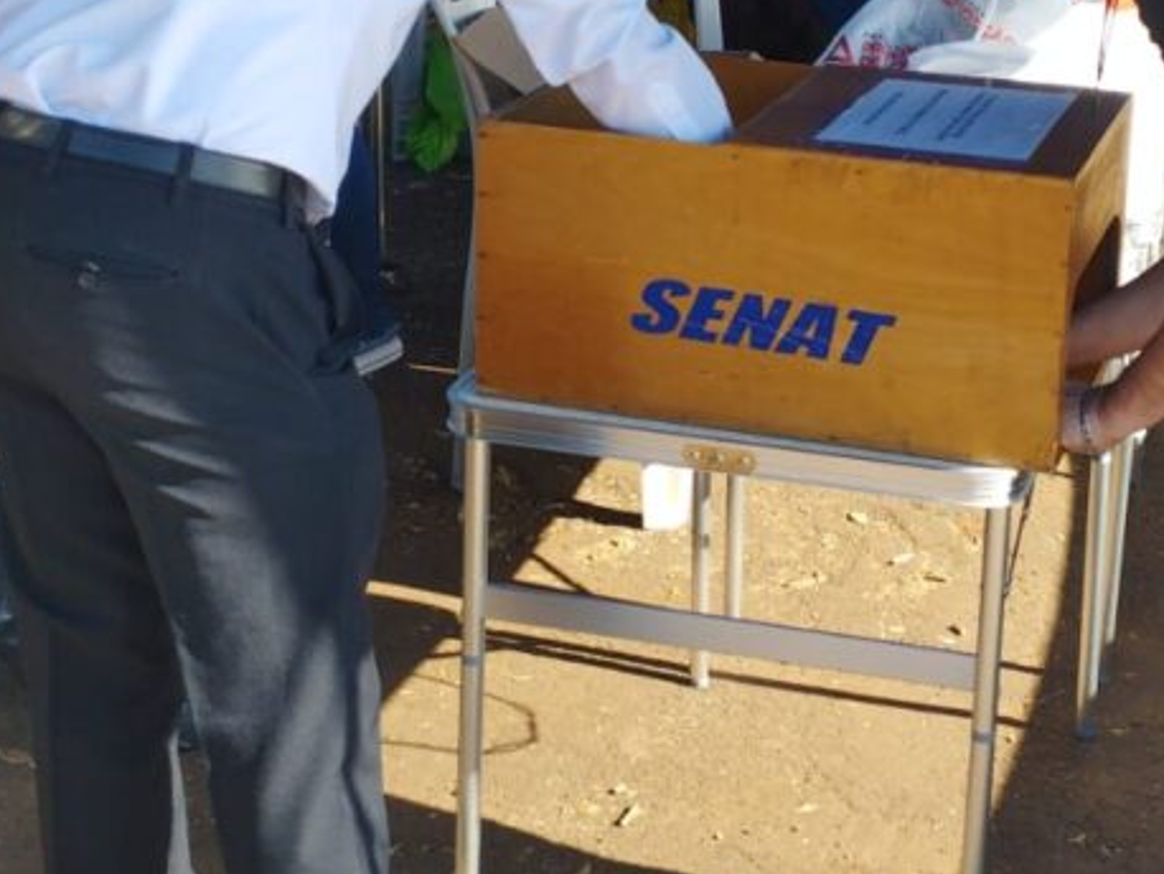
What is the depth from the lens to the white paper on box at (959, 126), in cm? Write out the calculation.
Edges: (815, 141), (1073, 94)
Physical size across the line of sight ≈ 29.3 cm
Size in pixels = √((1073 - 815)² + (141 - 94)²) = 262 px
Focal length ≈ 2190 px
Distance from the camera = focal length × physical size / size in pixels = 2190 × 29.3 / 262 = 244.9 cm
